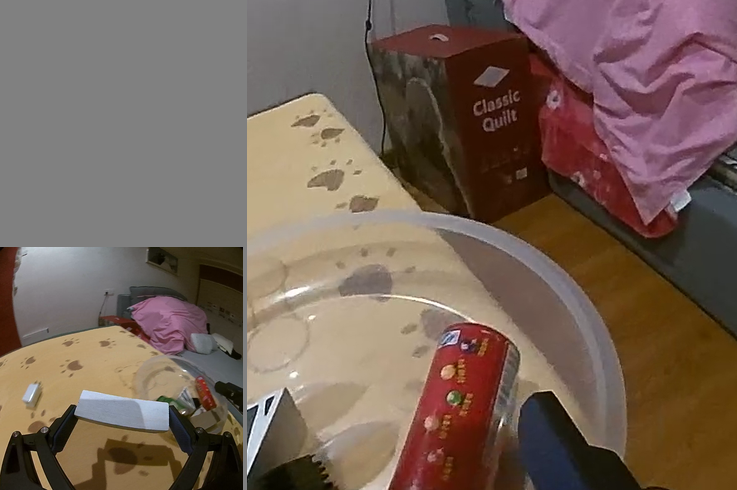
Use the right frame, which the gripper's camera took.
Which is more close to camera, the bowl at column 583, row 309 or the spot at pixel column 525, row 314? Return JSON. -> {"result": "bowl at column 583, row 309"}
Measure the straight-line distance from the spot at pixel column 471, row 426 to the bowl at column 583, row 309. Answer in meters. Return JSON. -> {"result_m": 0.063}
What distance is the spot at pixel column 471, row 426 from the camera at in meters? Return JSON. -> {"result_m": 0.161}
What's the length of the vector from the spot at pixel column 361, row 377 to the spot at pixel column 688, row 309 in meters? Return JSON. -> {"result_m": 1.082}
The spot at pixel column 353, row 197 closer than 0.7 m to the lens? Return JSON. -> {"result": true}
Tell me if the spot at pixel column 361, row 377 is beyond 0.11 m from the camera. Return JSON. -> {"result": true}
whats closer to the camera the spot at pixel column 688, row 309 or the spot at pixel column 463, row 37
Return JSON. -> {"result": "spot at pixel column 688, row 309"}
